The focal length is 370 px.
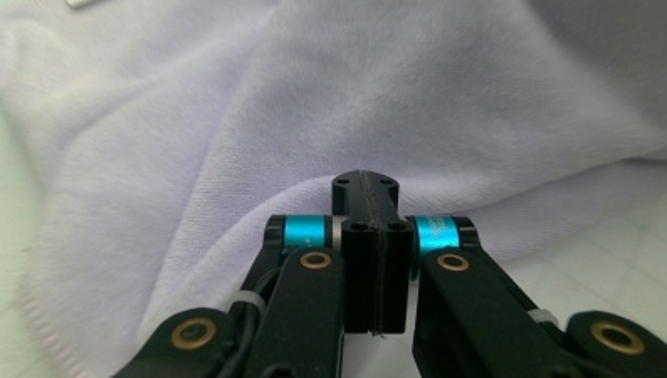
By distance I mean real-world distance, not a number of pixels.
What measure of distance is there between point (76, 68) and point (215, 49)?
0.242ft

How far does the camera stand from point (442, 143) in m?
0.133

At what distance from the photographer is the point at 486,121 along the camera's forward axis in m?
0.131

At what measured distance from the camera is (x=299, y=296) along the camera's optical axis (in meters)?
0.063

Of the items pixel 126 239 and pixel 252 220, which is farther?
pixel 126 239

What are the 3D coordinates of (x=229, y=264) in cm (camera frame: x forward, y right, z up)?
(10.7, -3.1, -2.2)

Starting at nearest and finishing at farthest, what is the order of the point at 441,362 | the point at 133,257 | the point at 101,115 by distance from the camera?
the point at 441,362 → the point at 133,257 → the point at 101,115

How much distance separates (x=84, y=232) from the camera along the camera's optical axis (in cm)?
14.2

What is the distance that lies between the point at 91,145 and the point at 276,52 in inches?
3.90

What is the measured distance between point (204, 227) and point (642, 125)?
162mm

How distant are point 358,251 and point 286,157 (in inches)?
2.51

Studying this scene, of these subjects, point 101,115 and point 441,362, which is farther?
point 101,115

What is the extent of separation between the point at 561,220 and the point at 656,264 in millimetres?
39

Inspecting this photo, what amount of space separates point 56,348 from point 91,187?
0.064m

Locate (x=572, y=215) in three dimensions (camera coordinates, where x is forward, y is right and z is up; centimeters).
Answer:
(14.6, 9.5, -1.1)

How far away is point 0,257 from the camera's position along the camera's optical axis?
136mm

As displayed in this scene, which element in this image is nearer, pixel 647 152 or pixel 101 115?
pixel 647 152

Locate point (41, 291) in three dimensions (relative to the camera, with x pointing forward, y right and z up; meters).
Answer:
(0.130, -0.106, -0.037)

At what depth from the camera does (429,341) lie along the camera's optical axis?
2.93 inches

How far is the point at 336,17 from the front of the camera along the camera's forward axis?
130 mm

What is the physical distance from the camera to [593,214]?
150 millimetres

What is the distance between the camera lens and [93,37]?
7.95 inches

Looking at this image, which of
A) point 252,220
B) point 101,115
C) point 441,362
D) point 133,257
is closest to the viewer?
point 441,362
